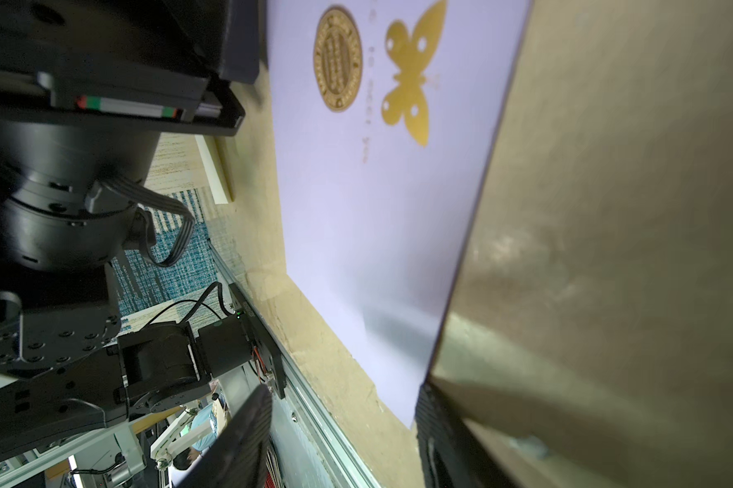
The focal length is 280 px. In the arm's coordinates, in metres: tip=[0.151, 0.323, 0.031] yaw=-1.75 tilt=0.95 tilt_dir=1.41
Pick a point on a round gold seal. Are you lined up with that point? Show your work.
Round gold seal: pixel (338, 43)
Where the gripper would land, going straight down: (397, 368)
Error right in the image ≈ -0.033 m
Error up in the image ≈ 0.101 m
Image right, in the arm's axes = (cos(yaw), sin(yaw)) = (cos(-1.75), sin(-1.75)) = (-0.178, -0.984)
Image up, in the arm's axes = (-sin(yaw), cos(yaw)) = (0.984, -0.178)
Move = error right × image right + error up × image up = -0.033 × (-0.178, -0.984) + 0.101 × (0.984, -0.178) = (0.105, 0.014) m
Goal = tip + move = (0.151, 0.323) + (0.105, 0.014) = (0.256, 0.337) m
Distance to move = √(0.105² + 0.014²) = 0.106 m
Lined up (within 0.02 m)? 0.106 ≥ 0.02, so no
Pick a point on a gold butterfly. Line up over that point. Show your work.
Gold butterfly: pixel (412, 50)
Where the gripper would land, going straight down: (397, 368)
Error right in the image ≈ -0.003 m
Error up in the image ≈ 0.097 m
Image right, in the arm's axes = (cos(yaw), sin(yaw)) = (cos(-1.75), sin(-1.75)) = (-0.178, -0.984)
Image up, in the arm's axes = (-sin(yaw), cos(yaw)) = (0.984, -0.178)
Move = error right × image right + error up × image up = -0.003 × (-0.178, -0.984) + 0.097 × (0.984, -0.178) = (0.096, -0.014) m
Goal = tip + move = (0.151, 0.323) + (0.096, -0.014) = (0.247, 0.309) m
Distance to move = √(0.096² + (-0.014)²) = 0.097 m
Lined up before the move (within 0.02 m)? 0.097 ≥ 0.02, so no
